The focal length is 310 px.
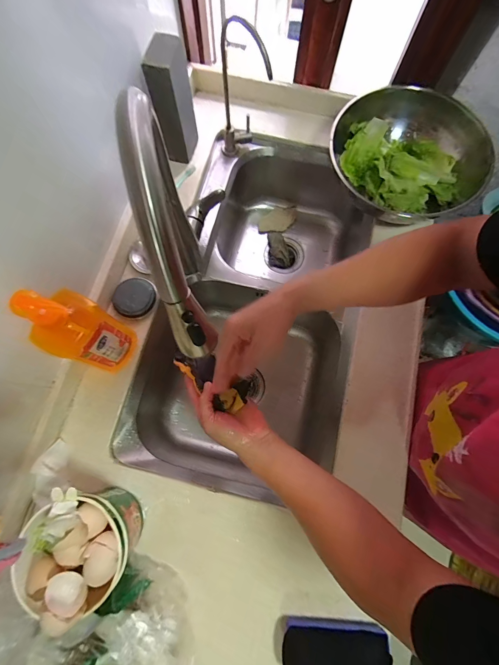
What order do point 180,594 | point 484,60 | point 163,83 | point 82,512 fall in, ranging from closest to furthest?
1. point 82,512
2. point 180,594
3. point 163,83
4. point 484,60

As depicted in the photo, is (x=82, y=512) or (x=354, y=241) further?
(x=354, y=241)

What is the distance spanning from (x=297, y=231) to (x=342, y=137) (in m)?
0.251

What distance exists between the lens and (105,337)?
0.462m

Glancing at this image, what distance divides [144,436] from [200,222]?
42.7cm

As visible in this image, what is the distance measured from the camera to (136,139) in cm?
24.0

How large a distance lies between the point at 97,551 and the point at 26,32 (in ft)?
3.493

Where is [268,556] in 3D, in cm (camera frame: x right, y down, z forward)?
(3.0, 36.0, 49.4)

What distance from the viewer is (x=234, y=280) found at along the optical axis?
0.654 meters

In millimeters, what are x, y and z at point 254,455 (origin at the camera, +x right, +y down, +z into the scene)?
(7, 168, 418)

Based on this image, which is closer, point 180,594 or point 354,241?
point 180,594

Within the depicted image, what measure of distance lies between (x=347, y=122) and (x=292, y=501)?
0.786m

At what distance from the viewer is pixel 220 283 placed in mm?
665

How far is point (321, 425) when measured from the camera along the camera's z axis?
0.678 meters

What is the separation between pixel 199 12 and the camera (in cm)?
70.6

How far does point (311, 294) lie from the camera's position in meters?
0.388

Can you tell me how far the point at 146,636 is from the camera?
396mm

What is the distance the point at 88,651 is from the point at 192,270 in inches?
23.06

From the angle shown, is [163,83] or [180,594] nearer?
[180,594]

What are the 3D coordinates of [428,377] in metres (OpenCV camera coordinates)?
(0.335, 0.084, 0.575)

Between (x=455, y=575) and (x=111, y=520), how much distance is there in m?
0.402

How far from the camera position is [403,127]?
26.32 inches

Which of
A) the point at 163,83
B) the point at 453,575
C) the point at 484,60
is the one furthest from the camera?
the point at 484,60
